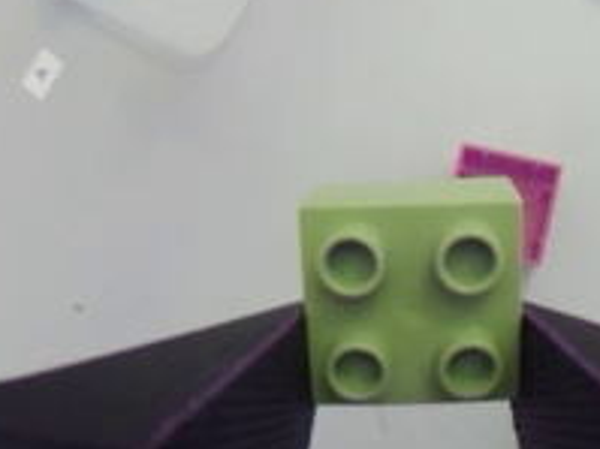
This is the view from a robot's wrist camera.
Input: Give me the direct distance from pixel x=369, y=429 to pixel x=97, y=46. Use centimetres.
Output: 18.0
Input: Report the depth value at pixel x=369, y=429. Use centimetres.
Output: 22.4
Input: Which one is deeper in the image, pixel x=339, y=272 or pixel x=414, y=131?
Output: pixel x=414, y=131
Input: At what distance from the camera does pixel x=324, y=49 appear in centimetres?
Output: 23.9
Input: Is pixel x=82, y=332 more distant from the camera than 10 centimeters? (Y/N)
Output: Y
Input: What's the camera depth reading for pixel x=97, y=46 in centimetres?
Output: 26.5
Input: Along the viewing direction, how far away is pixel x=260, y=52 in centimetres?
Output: 24.5
